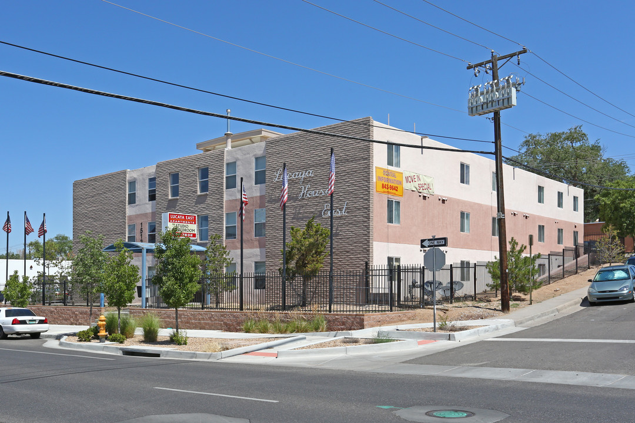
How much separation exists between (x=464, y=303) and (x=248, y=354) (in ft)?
40.8

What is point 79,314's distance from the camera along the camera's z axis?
1266 inches

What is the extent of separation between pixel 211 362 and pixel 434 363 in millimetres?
6260

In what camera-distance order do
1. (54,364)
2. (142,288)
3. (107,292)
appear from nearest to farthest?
(54,364), (107,292), (142,288)

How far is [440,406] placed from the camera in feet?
30.7

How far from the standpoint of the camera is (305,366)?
15633mm

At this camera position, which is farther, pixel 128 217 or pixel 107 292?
pixel 128 217

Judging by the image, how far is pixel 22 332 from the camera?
26.3 meters

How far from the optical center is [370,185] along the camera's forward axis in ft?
93.1

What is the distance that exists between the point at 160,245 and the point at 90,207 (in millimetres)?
26723

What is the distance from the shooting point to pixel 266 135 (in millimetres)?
41344

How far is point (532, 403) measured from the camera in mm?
9438

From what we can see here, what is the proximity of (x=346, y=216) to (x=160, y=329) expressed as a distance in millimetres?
10279

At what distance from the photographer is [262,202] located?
33.4 m

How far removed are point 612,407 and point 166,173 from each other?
34.0m

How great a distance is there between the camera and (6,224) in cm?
4278

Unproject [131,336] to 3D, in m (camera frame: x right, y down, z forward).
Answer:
(-7.37, 4.95, 23.27)

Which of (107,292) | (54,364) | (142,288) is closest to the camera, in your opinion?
(54,364)

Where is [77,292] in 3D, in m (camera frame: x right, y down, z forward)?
(-13.54, 4.57, 33.22)

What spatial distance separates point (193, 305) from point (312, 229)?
22.0 feet

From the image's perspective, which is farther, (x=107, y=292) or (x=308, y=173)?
(x=308, y=173)

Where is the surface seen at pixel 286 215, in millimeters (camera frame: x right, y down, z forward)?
(-1682, 240, 32031)

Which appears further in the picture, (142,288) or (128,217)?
(128,217)
